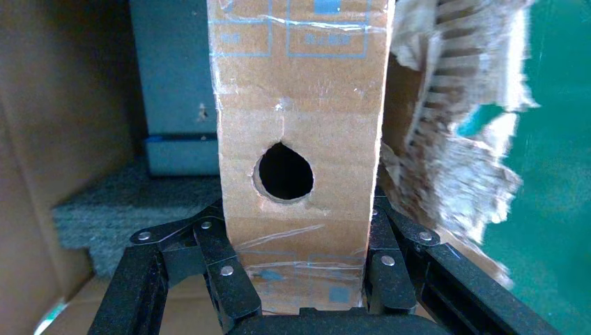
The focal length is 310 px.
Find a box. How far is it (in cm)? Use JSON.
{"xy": [318, 112], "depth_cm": 7.9}
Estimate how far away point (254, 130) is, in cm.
8.2
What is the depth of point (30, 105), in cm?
28.1
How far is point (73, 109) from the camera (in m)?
0.327
